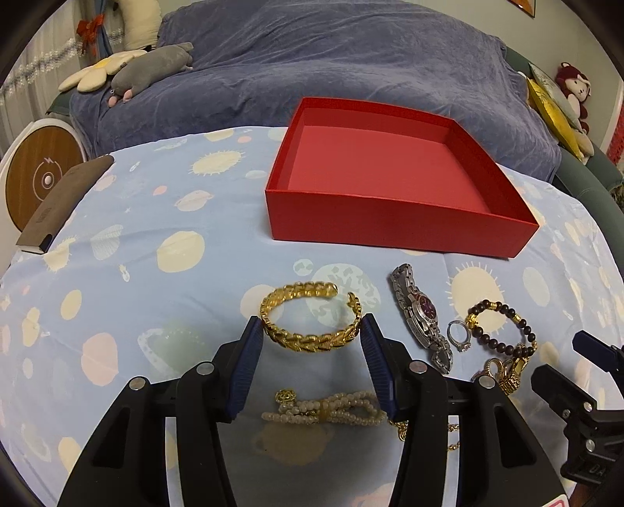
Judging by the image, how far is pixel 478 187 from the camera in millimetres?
244

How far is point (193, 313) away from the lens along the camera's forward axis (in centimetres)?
14.9

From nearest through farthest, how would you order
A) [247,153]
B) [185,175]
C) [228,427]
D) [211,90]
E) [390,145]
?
[228,427] < [185,175] < [247,153] < [390,145] < [211,90]

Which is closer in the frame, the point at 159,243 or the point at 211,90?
the point at 159,243

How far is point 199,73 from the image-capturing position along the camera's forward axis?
2.148 ft

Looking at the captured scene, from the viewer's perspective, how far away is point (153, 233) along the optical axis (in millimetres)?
190

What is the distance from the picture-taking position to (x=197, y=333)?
141mm

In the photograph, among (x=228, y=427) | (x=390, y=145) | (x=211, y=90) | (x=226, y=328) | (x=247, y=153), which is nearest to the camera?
(x=228, y=427)

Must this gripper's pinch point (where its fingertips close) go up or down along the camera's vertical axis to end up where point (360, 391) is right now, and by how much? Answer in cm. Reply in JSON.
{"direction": "down", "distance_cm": 4.0}

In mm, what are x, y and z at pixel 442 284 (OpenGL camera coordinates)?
(102, -18, -171)

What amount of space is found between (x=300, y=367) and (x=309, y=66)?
0.925 meters

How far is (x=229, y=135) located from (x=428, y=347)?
0.355 m

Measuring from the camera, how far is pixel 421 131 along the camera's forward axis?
30.9 cm

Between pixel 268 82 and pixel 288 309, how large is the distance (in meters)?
0.745

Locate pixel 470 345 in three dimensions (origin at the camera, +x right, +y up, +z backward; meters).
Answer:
(0.111, -0.059, -0.137)

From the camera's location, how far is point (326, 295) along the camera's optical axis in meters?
0.161

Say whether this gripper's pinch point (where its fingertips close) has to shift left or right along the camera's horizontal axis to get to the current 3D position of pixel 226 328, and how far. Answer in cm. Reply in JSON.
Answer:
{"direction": "left", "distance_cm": 5.6}

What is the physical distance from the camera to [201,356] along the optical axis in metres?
0.132

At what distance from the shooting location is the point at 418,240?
0.583 ft

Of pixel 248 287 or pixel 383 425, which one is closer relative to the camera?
pixel 383 425

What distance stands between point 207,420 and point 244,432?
78 millimetres

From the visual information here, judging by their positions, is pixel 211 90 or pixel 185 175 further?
pixel 211 90

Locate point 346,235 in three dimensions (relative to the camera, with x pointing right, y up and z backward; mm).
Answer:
(25, 20, -181)

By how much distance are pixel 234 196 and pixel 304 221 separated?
0.301 feet

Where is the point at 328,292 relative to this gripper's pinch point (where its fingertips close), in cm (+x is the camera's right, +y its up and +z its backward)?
(1.0, 1.5, -3.0)

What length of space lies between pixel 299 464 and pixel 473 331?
147 millimetres

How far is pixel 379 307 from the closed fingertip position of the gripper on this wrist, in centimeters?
5.4
